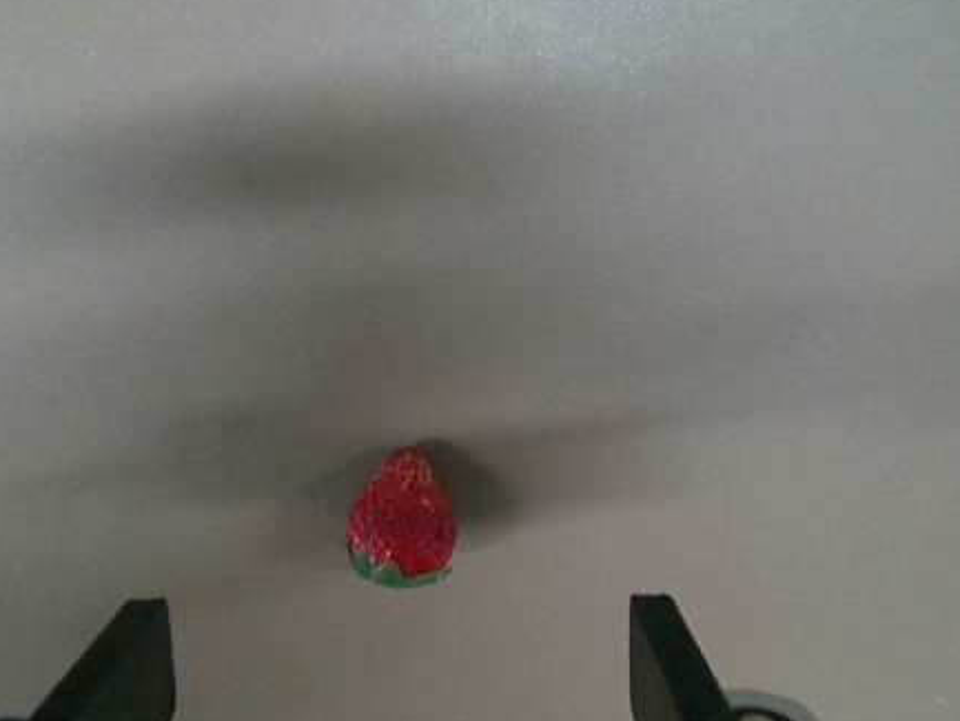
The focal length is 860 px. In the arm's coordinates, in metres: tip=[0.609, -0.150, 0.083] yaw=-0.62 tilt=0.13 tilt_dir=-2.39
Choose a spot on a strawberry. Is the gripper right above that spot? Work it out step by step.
Strawberry: pixel (400, 515)
Spot straight below the gripper: (425, 434)
Gap right in the image ≈ -0.006 m
Gap up in the image ≈ -0.015 m
Image right, in the arm's axes = (cos(yaw), sin(yaw)) = (cos(-0.62), sin(-0.62)) = (0.814, -0.581)
Image up, in the arm's axes = (-sin(yaw), cos(yaw)) = (0.581, 0.814)
Move = gap right × image right + gap up × image up = -0.006 × (0.814, -0.581) + (-0.015) × (0.581, 0.814) = (-0.014, -0.009) m
Goal = tip + move = (0.609, -0.150) + (-0.014, -0.009) = (0.595, -0.159) m
Length of the move = √((-0.014)² + (-0.009)²) = 0.017 m
Lined up (within 0.02 m)? 0.017 < 0.02, so yes
